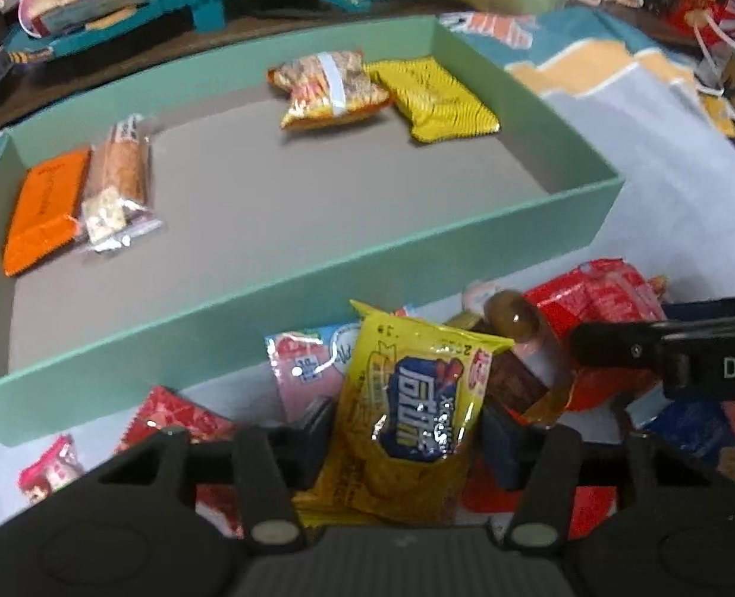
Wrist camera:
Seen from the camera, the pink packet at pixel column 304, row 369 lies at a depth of 199 mm.
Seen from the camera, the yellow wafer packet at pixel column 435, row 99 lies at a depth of 310 mm.
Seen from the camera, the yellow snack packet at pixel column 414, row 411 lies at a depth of 146 mm.
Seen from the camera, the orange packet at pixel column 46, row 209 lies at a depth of 245 mm.
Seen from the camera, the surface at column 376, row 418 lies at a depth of 147 mm.
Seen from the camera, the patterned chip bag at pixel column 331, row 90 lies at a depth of 285 mm.
